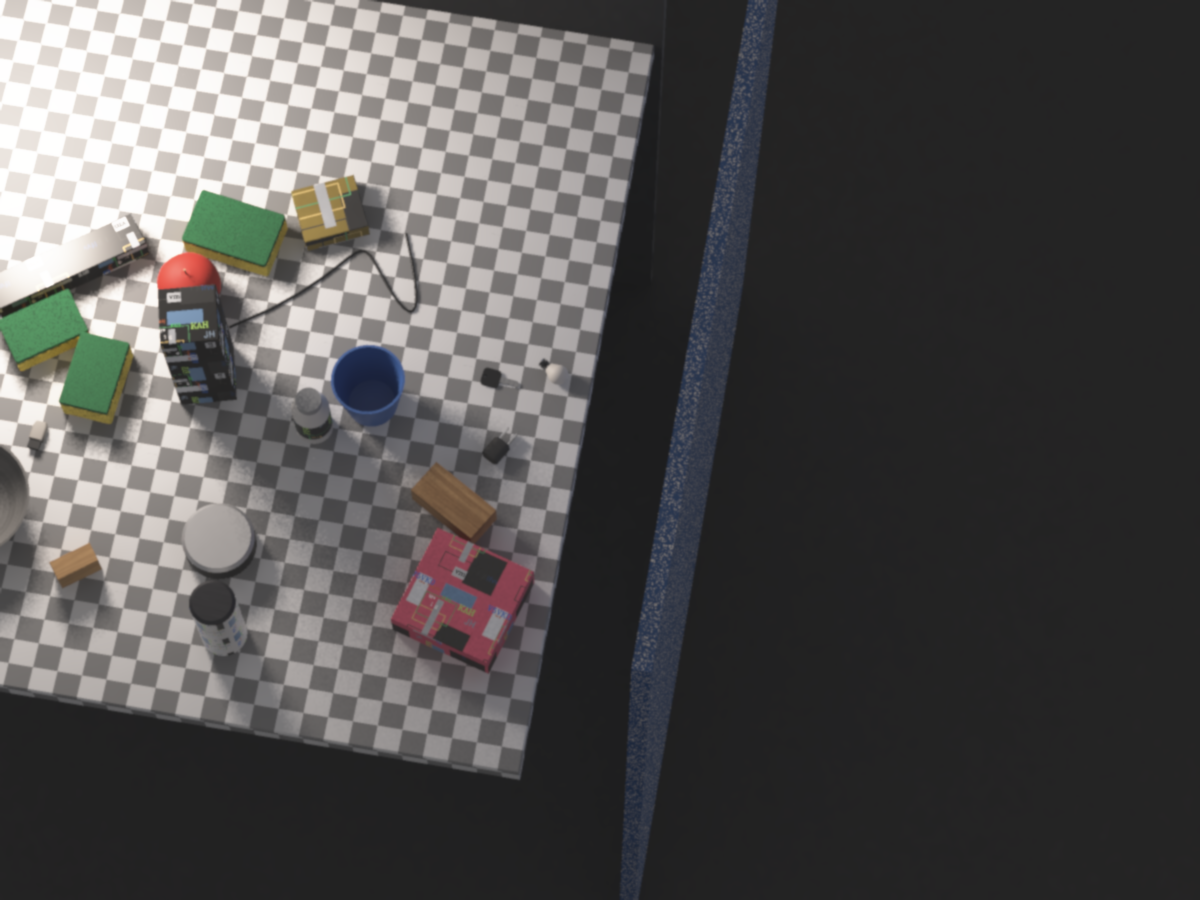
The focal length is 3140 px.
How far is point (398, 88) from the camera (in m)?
3.887
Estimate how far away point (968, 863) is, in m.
4.356
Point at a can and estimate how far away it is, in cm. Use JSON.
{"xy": [218, 617], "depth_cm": 351.9}
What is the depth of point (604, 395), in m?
4.586
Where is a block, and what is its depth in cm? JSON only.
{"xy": [75, 565], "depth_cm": 364.3}
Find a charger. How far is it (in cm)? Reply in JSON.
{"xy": [497, 448], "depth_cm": 371.2}
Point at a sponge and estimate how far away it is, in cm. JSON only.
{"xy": [43, 329], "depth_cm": 374.4}
